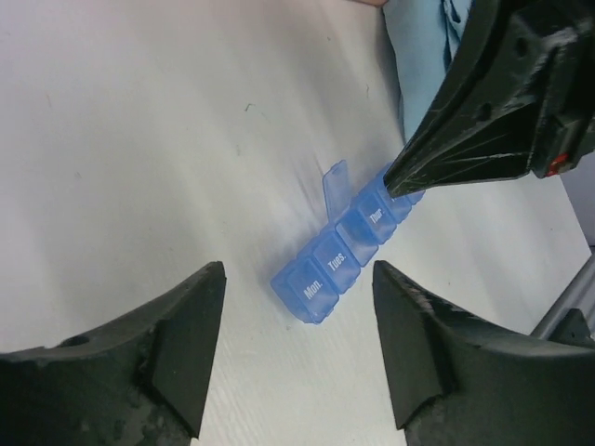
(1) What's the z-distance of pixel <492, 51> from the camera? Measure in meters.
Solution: 0.161 meters
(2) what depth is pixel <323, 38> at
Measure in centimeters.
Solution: 32.7 centimeters
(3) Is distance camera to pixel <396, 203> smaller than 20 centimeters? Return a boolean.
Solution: False
